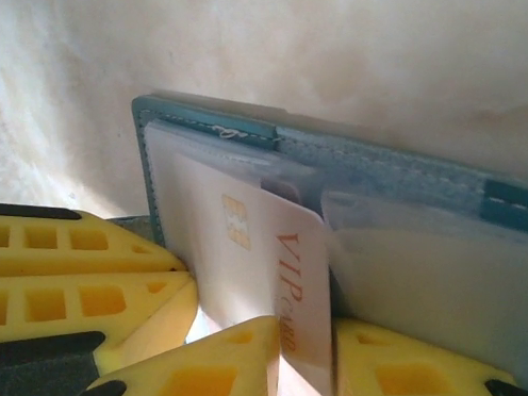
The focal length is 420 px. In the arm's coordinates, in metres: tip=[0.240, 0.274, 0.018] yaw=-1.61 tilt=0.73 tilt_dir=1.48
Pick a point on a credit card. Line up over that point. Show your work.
Credit card: pixel (250, 259)
Where the gripper would land: (306, 336)
Offset right in the picture ~ -0.015 m
Offset up in the picture ~ 0.015 m
Picture right, in the arm's axes = (cos(yaw), sin(yaw)) = (cos(-1.61), sin(-1.61)) = (-0.039, -0.999)
Picture up, in the arm's axes = (-sin(yaw), cos(yaw)) = (0.999, -0.039)
Move = offset right * picture right + offset up * picture up = -0.015 * (-0.039, -0.999) + 0.015 * (0.999, -0.039) = (0.016, 0.014) m
New position = tip + move = (0.240, 0.274) + (0.016, 0.014) = (0.256, 0.288) m
Distance to move = sqrt(0.016**2 + 0.014**2) = 0.021 m
Lined up to begin with (within 0.02 m)? 0.021 >= 0.02, so no
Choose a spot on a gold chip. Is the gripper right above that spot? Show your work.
Gold chip: pixel (236, 219)
Where the gripper would land: (306, 336)
Offset right in the picture ~ -0.020 m
Offset up in the picture ~ 0.023 m
Picture right, in the arm's axes = (cos(yaw), sin(yaw)) = (cos(-1.61), sin(-1.61)) = (-0.039, -0.999)
Picture up, in the arm's axes = (-sin(yaw), cos(yaw)) = (0.999, -0.039)
Move = offset right * picture right + offset up * picture up = -0.020 * (-0.039, -0.999) + 0.023 * (0.999, -0.039) = (0.024, 0.019) m
New position = tip + move = (0.240, 0.274) + (0.024, 0.019) = (0.264, 0.293) m
Distance to move = sqrt(0.024**2 + 0.019**2) = 0.031 m
Lined up (within 0.02 m)? 0.031 >= 0.02, so no
